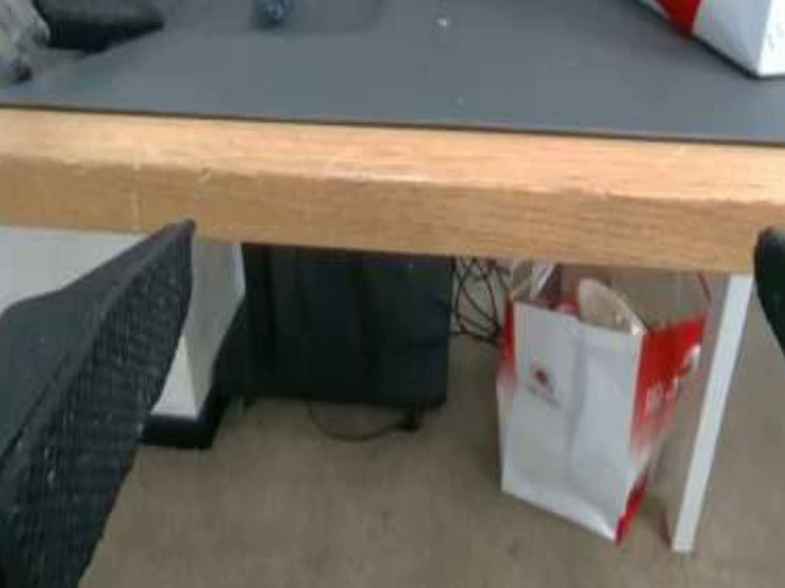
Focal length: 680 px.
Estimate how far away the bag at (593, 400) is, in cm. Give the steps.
Physical size ≈ 29.2 cm
Edge pixels: (576, 521), (604, 328)
Size in pixels = √((604 − 576)² + (521 − 328)²) = 195 px
Distance from the camera = focal length × physical size ÷ size in pixels = 680 × 29.2 ÷ 195 = 101.8 cm
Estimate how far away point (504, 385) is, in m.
1.107
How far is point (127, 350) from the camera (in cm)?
10.0
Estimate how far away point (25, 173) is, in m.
0.240
